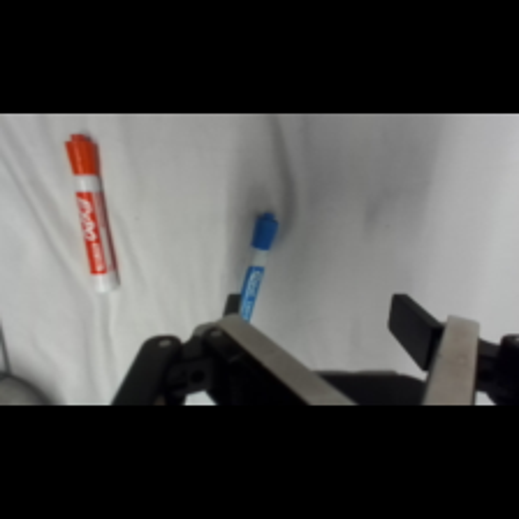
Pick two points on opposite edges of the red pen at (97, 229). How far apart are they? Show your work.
Actual size ~ 11.7 cm
Edges: (79, 136), (109, 291)
Apparent size = sqrt((109 - 79)**2 + (291 - 136)**2) = 158 px
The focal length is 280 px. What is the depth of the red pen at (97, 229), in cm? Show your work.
Depth = focal length * actual size / apparent size = 280 * 11.7 / 158 = 20.7 cm
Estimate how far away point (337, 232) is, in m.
0.24
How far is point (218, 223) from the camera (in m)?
0.23
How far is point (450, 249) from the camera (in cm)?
25.2
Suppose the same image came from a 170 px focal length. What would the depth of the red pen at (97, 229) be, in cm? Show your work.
Depth = focal length * actual size / apparent size = 170 * 11.7 / 158 = 12.6 cm
